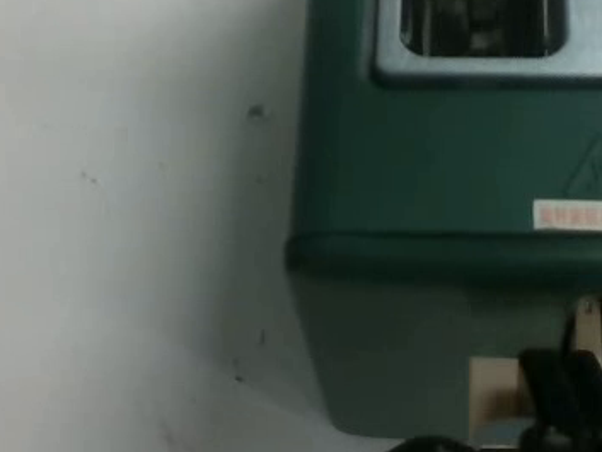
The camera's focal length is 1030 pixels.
Looking through the camera, the spot at pixel column 128, row 237 is about 38.8 cm away.
The vector from the spot at pixel column 369, row 179 to the spot at pixel column 128, row 237 has a length of 19.9 cm.
The estimated depth of the spot at pixel column 38, row 200 from the camera is 39.9 cm.
The distance between the lens and the spot at pixel column 565, row 36 is 21.3 cm.
